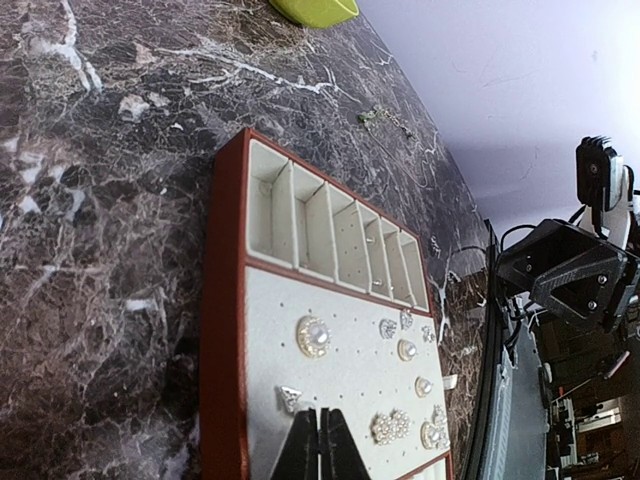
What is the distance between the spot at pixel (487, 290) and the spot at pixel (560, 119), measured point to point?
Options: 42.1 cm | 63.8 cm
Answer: 42.1 cm
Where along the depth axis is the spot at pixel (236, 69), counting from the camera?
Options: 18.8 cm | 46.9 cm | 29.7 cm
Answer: 18.8 cm
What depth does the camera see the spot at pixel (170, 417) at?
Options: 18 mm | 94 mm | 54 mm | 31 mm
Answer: 94 mm
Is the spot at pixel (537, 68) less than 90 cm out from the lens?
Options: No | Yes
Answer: Yes
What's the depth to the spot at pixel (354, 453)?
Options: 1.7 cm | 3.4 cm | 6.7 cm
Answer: 6.7 cm
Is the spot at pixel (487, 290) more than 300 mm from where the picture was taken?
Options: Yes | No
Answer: Yes
